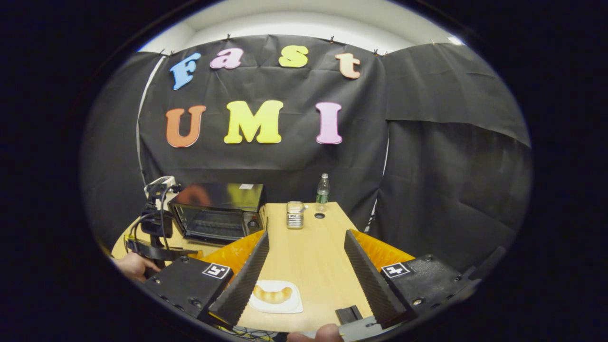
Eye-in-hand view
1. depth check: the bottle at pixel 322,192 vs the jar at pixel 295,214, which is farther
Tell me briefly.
The bottle is deeper.
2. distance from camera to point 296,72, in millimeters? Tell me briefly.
Around 773 mm.
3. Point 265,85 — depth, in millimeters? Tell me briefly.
Looks like 761 mm.
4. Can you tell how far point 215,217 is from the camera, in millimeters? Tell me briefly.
Estimated at 520 mm.
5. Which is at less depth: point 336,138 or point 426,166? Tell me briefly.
Point 426,166 sits closer.
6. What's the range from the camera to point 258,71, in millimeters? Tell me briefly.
It's 721 mm away.
